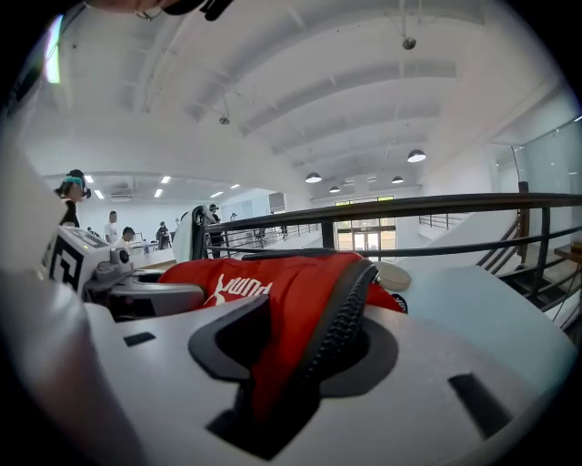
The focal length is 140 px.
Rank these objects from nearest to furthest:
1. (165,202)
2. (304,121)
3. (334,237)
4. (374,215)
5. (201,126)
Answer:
1. (374,215)
2. (334,237)
3. (201,126)
4. (304,121)
5. (165,202)

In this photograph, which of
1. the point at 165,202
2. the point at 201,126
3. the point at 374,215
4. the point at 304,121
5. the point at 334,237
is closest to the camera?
the point at 374,215

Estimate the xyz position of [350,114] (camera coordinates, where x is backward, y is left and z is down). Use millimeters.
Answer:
(-2985, -1624, -3221)

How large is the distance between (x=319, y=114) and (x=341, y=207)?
3.955 metres

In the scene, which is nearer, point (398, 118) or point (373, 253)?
point (373, 253)

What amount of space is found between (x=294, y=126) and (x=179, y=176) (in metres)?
3.433

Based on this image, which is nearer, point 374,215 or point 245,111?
point 374,215

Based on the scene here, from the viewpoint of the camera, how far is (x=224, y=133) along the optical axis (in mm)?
3092

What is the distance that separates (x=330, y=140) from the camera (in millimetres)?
4186

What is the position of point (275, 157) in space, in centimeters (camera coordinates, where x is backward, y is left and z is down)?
(-492.9, 65.9, -278.1)

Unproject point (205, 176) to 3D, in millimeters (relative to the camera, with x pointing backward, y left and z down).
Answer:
(-2968, 2143, -1340)

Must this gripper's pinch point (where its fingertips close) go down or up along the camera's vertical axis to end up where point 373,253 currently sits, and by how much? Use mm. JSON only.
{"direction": "down", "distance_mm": 58}

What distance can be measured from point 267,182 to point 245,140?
64.10 inches

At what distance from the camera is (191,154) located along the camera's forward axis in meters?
2.533

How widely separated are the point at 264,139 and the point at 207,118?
2043 mm

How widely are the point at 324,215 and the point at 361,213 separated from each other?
0.583 feet

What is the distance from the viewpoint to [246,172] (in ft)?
13.259

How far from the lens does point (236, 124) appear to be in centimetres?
314.8

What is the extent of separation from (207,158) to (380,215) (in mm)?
3854

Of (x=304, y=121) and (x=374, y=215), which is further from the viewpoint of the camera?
(x=304, y=121)

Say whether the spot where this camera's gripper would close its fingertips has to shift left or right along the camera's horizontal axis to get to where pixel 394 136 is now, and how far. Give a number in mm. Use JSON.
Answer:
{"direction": "right", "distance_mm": 3474}

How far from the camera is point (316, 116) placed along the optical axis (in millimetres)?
3193

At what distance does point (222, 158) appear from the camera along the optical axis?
3.256 m

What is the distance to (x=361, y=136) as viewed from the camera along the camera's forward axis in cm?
383.4

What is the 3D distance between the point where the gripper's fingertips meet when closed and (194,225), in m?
1.003

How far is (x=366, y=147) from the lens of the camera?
428.4 cm

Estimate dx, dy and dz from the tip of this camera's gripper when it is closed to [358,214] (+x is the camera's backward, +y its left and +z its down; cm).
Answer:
(-48.4, -31.2, -12.5)
